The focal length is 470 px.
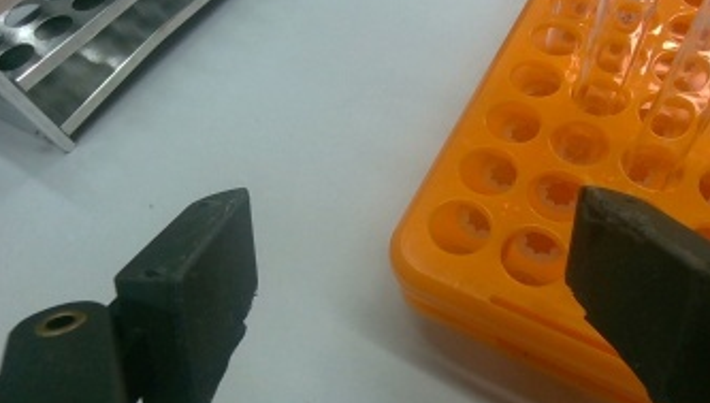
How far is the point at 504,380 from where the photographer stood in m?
0.156

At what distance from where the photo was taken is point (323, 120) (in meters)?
0.236

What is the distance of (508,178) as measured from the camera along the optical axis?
0.147 metres

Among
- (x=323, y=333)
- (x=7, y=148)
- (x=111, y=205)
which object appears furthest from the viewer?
(x=7, y=148)

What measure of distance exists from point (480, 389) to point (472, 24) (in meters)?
0.195

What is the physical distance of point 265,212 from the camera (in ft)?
0.691

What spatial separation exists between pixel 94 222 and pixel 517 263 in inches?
7.55

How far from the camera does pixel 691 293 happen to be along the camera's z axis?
0.064m

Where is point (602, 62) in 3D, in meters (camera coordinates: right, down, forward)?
(0.089, -0.050, 0.164)

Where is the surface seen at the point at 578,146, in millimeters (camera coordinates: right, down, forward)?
(73, -18, 148)

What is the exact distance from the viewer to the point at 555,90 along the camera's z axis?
0.162 metres

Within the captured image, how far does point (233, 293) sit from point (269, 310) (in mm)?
98

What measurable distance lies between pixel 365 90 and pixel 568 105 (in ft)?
0.371

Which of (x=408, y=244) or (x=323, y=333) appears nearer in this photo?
(x=408, y=244)

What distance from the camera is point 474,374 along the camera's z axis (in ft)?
0.521

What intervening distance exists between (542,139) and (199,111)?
179mm

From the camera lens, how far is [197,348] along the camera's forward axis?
0.243 feet

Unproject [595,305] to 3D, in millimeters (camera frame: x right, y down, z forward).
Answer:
(47, 20, 86)

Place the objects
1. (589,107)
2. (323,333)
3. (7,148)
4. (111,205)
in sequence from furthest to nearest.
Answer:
(7,148)
(111,205)
(323,333)
(589,107)

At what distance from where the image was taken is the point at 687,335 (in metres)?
0.066

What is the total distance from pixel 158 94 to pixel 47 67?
53mm

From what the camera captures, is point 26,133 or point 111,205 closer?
point 111,205

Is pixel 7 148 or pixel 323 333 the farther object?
pixel 7 148
